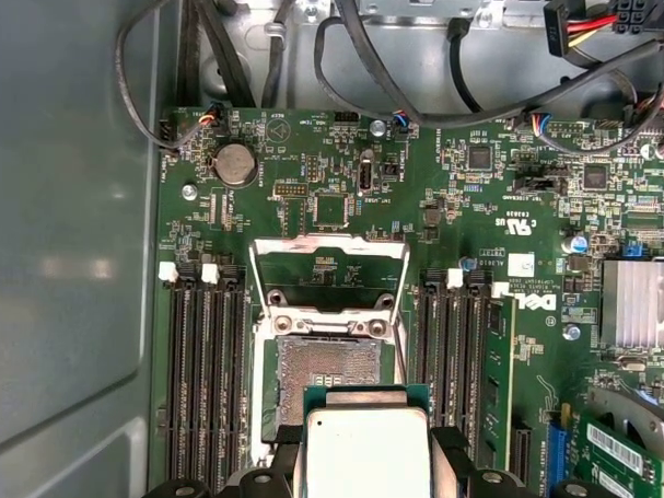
How far does the spot at (190,325) lie from the point of view of this shot?
[A] 6.1 cm [B] 14.2 cm [C] 9.4 cm [D] 21.7 cm
Answer: D
Depth of the spot at (141,403) from the viewer?
[A] 21.4 cm [B] 39.8 cm
Answer: A
Estimate depth: the spot at (557,42).
[A] 18.6 cm [B] 12.5 cm [C] 8.4 cm [D] 5.6 cm
Answer: A
Between the spot at (335,244) and the spot at (190,325), how far is it?
[A] 4.0 cm [B] 8.3 cm
Answer: B
For this image, determine the depth of the spot at (335,244).
[A] 21.3 cm [B] 60.6 cm [C] 42.8 cm [D] 30.2 cm
Answer: A
Looking at this photo, what's the depth of the spot at (287,138)?
[A] 22.1 cm [B] 14.0 cm
Answer: A
Depth estimate for the spot at (326,264), please.
[A] 11.3 cm [B] 21.8 cm [C] 42.2 cm
Answer: B
How far from the camera would you say the spot at (292,72) is?
[A] 48.8 cm [B] 100.2 cm [C] 23.8 cm
Answer: C
